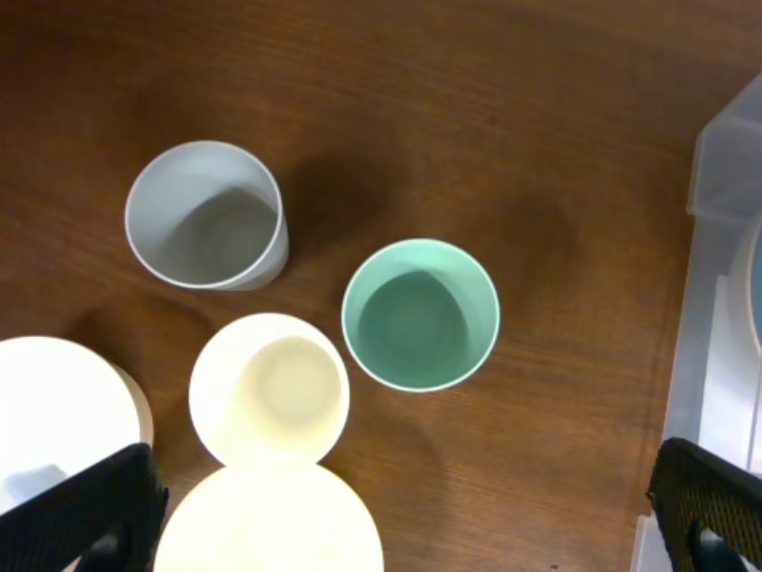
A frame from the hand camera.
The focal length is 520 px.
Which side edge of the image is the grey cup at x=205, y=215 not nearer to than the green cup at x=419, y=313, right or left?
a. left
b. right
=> b
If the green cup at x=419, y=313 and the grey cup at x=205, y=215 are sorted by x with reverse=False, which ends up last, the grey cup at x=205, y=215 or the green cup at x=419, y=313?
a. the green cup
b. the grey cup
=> a
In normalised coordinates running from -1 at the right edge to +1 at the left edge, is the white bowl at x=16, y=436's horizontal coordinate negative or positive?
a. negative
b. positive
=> b
